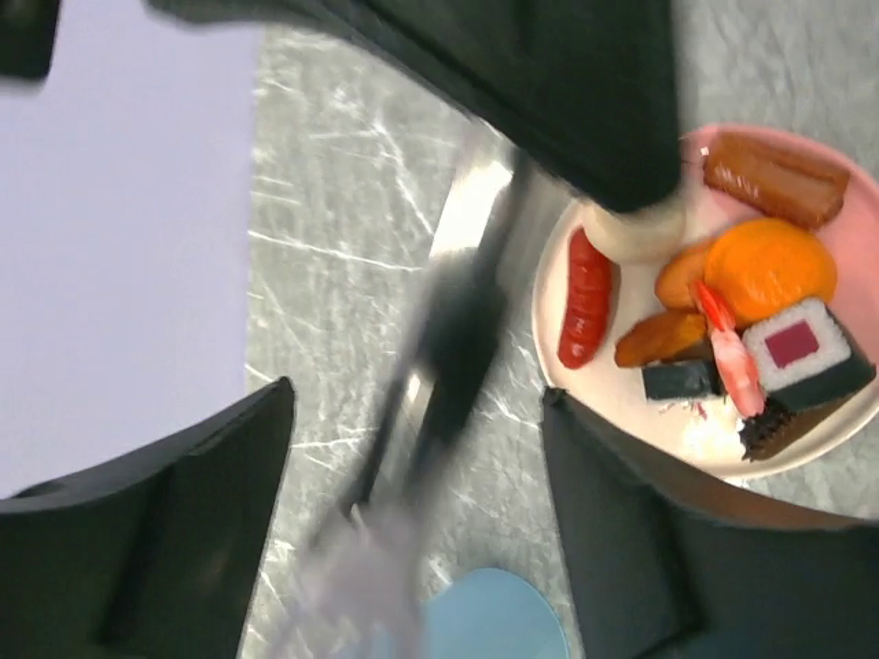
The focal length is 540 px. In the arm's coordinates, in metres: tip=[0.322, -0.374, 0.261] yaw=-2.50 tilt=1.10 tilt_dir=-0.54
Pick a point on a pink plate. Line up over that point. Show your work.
Pink plate: at (611, 397)
Spot straight below the gripper: (657, 390)
Error right in the picture ≈ -0.027 m
Error up in the picture ≈ -0.005 m
Picture right, in the arm's axes = (cos(yaw), sin(yaw)) = (cos(-2.50), sin(-2.50)) = (-0.801, -0.598)
Picture up, in the arm's axes = (-sin(yaw), cos(yaw)) = (0.598, -0.801)
Move = error right * picture right + error up * picture up = -0.027 * (-0.801, -0.598) + (-0.005) * (0.598, -0.801) = (0.019, 0.020) m
New position = tip + move = (0.322, -0.374) + (0.019, 0.020) = (0.341, -0.354) m
Length of the move = sqrt(0.019^2 + 0.020^2) = 0.028 m
Lined up before the move (within 0.02 m)? 0.028 >= 0.02, so no
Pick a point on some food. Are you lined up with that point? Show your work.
Food: at (756, 268)
Spot straight below the gripper: (657, 390)
Error right in the picture ≈ 0.063 m
Error up in the picture ≈ 0.064 m
Picture right, in the arm's axes = (cos(yaw), sin(yaw)) = (cos(-2.50), sin(-2.50)) = (-0.801, -0.598)
Picture up, in the arm's axes = (-sin(yaw), cos(yaw)) = (0.598, -0.801)
Move = error right * picture right + error up * picture up = 0.063 * (-0.801, -0.598) + 0.064 * (0.598, -0.801) = (-0.012, -0.089) m
New position = tip + move = (0.322, -0.374) + (-0.012, -0.089) = (0.310, -0.463) m
Length of the move = sqrt((-0.012)^2 + (-0.089)^2) = 0.090 m
Lined up (within 0.02 m)? 0.090 >= 0.02, so no
